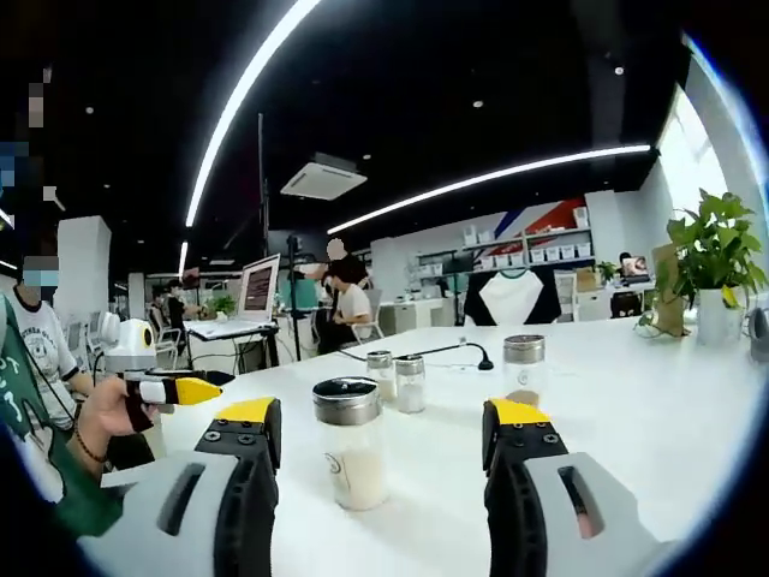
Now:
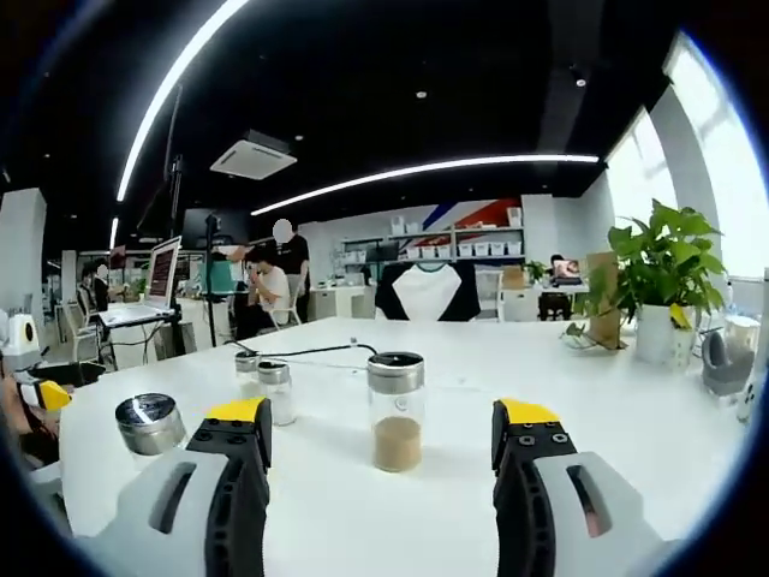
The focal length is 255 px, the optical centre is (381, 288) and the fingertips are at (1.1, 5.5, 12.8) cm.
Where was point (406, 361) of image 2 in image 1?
[532, 338]
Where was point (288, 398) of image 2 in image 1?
[421, 389]
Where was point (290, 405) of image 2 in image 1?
[422, 395]
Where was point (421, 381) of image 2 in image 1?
[542, 354]
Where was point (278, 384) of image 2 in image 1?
[412, 375]
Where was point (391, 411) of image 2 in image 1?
[515, 386]
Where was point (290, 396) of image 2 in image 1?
[422, 386]
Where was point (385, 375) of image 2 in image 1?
[518, 349]
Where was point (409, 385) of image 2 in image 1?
[534, 356]
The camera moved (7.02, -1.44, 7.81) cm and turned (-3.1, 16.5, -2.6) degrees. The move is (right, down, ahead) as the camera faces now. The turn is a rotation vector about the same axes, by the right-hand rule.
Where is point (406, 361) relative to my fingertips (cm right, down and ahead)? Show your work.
Match in image 1: (532, 338)
Lens distortion: too large to triangulate
Depth by eye ~ 22.5 cm
Right of the camera ~ 2.3 cm
Down from the camera ~ 6.7 cm
From the fingertips = (right, down, depth) - fingertips = (2.3, 6.7, 22.5) - (1.1, 5.5, 12.8) = (1.2, 1.2, 9.7) cm
Is that point where the fingertips would close? no
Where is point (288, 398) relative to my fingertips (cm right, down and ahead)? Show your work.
Match in image 1: (421, 389)
Lens distortion: too large to triangulate
Depth by eye ~ 30.3 cm
Right of the camera ~ -12.5 cm
Down from the camera ~ 14.8 cm
From the fingertips = (right, down, depth) - fingertips = (-12.5, 14.8, 30.3) - (1.1, 5.5, 12.8) = (-13.6, 9.3, 17.5) cm
Is that point where the fingertips would close? no
